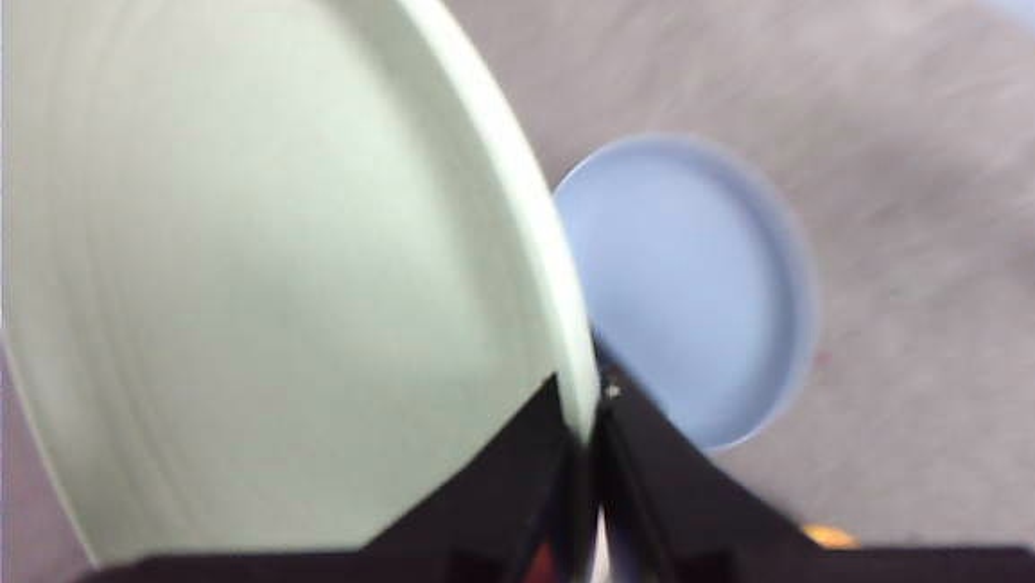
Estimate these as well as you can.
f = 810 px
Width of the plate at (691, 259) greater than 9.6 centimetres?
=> Yes
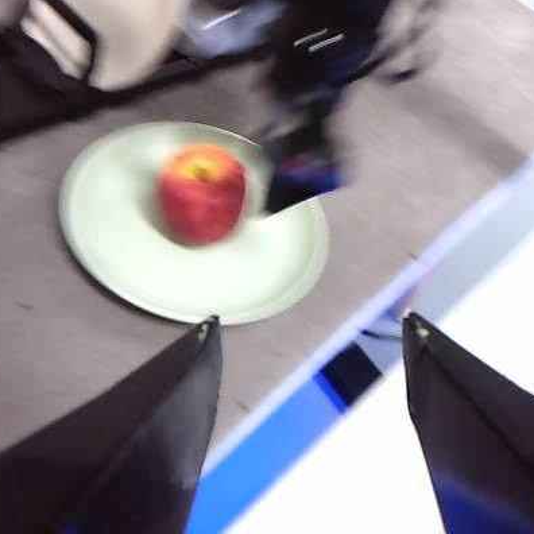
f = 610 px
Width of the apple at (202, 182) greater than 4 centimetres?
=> Yes
